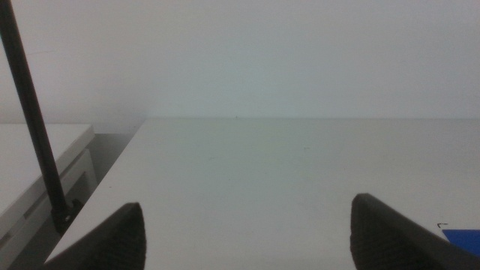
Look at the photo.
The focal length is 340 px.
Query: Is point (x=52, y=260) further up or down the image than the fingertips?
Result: In the image, point (x=52, y=260) appears further down.
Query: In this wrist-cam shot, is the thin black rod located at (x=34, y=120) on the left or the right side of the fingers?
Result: The thin black rod located at (x=34, y=120)? left.
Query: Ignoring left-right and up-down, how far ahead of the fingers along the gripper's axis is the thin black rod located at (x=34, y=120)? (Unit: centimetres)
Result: That'd be 29.8 centimetres.
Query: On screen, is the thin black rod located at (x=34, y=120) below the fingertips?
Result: No.
